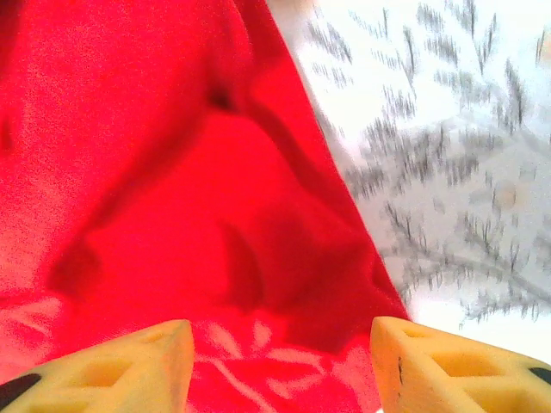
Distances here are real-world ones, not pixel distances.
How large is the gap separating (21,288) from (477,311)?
21.7 centimetres

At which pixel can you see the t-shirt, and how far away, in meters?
(172,215), 0.162 meters

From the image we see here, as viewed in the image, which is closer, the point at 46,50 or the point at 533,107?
the point at 533,107

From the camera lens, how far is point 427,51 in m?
0.15

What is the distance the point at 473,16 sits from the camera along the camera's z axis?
14.8 cm

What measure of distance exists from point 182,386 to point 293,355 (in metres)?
0.08

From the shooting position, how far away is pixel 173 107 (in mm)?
158

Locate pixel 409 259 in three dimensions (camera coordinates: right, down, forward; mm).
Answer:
(58, 24, 149)

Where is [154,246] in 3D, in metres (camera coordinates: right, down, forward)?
(-0.059, 0.019, 0.161)

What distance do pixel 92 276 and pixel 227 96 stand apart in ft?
0.36

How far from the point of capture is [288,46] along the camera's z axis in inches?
6.24

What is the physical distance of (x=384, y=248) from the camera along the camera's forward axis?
15.1cm

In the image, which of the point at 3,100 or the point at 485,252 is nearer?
the point at 485,252

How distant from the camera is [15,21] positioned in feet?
0.55

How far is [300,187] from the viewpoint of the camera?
0.15 m

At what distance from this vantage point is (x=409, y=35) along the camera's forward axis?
15.2 cm
